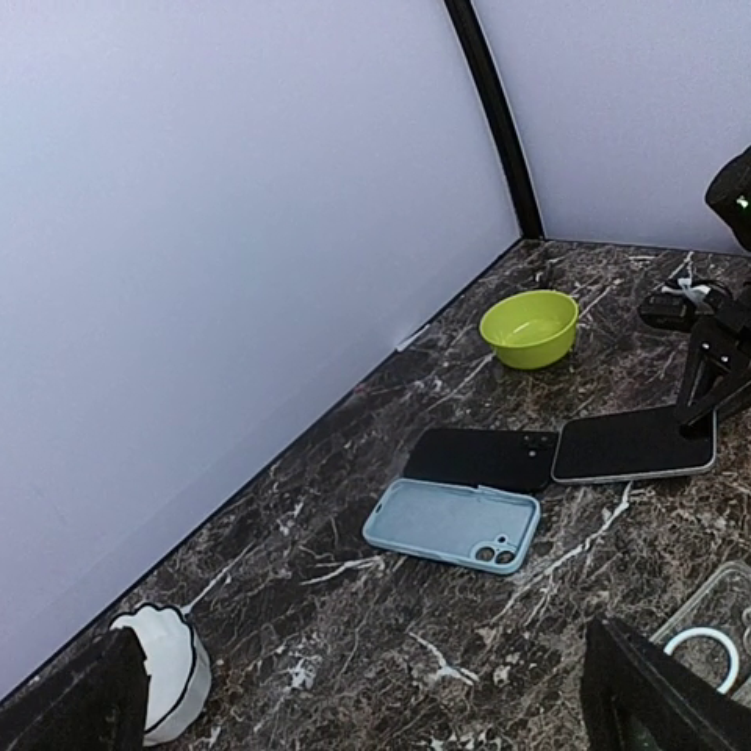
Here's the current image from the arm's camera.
To reach the phone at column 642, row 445, what x, y, z offset in millimeters should be added to the fingertip position? Axes are the camera's: x right, y down, z forward. (250, 6, 329)
